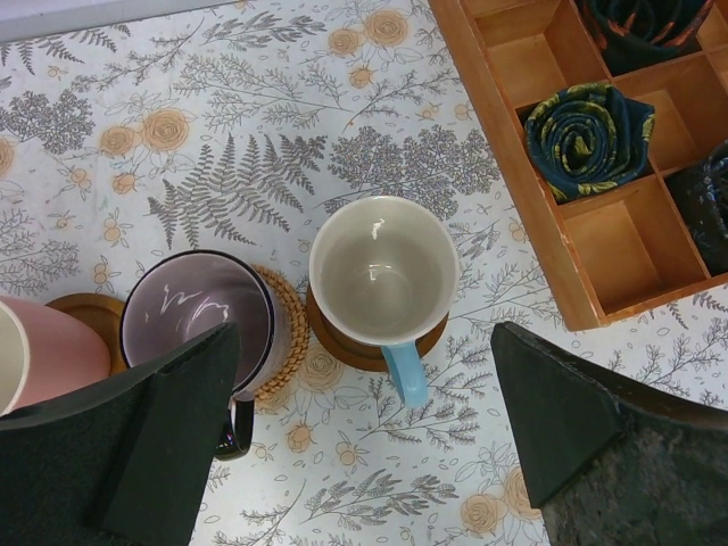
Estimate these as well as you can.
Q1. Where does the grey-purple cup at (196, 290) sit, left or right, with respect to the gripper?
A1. left

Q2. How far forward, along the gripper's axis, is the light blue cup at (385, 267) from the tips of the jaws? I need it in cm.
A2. about 14.7 cm

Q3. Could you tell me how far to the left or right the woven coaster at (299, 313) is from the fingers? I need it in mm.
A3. 52 mm to the left

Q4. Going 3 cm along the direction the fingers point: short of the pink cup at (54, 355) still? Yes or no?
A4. yes

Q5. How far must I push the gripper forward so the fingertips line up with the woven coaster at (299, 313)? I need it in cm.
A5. about 11.7 cm

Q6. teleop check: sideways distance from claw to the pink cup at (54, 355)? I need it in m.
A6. 0.177 m to the left

